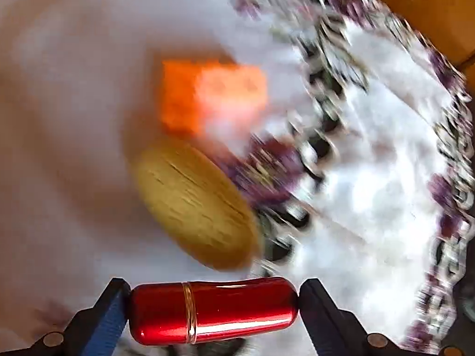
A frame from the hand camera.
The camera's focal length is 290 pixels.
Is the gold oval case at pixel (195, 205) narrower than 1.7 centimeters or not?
no

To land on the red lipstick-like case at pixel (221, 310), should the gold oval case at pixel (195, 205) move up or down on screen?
down

